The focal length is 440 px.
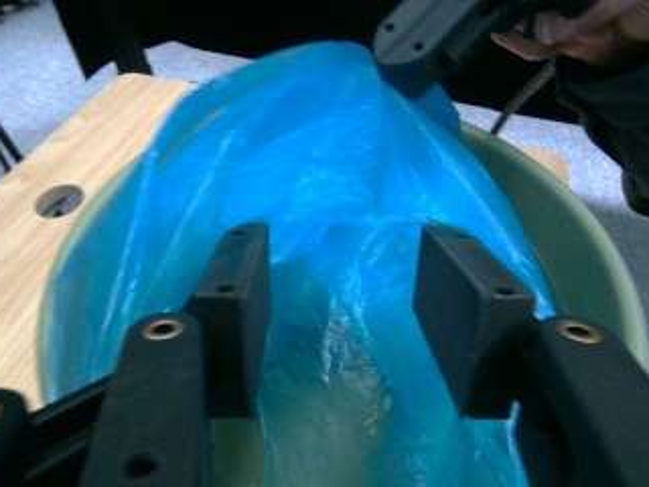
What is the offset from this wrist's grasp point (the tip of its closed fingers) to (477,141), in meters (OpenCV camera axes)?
(0.073, -0.059, 0.111)

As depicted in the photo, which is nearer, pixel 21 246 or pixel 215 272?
pixel 215 272

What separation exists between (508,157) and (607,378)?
0.174 m

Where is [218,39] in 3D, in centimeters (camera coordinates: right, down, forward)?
(-34.3, -65.5, 139.7)

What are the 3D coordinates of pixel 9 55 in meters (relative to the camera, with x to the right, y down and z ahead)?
(-1.332, -0.793, 1.785)

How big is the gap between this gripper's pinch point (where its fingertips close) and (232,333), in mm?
44

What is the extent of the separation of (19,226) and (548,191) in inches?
18.49

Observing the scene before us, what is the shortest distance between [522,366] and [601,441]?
2.4 cm

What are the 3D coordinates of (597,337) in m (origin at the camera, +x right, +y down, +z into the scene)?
(0.042, 0.015, 0.069)

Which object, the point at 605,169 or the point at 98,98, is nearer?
the point at 98,98

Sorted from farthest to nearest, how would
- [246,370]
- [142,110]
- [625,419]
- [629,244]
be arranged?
[629,244] > [142,110] > [246,370] > [625,419]

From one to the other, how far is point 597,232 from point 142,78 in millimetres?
606

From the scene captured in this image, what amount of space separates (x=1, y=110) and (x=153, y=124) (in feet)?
4.704

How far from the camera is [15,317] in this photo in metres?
0.366

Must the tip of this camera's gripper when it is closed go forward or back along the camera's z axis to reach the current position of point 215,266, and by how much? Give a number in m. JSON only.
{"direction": "back", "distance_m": 0.028}

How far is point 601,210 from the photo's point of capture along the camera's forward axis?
1.297 metres

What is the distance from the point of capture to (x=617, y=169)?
1.405 m

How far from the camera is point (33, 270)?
39.6 centimetres

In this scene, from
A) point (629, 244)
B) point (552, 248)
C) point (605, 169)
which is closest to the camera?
point (552, 248)

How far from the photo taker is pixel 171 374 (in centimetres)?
6.1

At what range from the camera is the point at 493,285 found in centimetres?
7.8

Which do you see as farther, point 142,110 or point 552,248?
point 142,110

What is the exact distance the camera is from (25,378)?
1.091ft

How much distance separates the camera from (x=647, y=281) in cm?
114.2

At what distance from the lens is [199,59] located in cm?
172.5

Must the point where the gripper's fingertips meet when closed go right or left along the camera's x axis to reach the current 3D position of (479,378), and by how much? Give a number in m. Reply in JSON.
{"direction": "right", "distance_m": 0.024}

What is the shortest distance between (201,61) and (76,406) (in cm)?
186.8
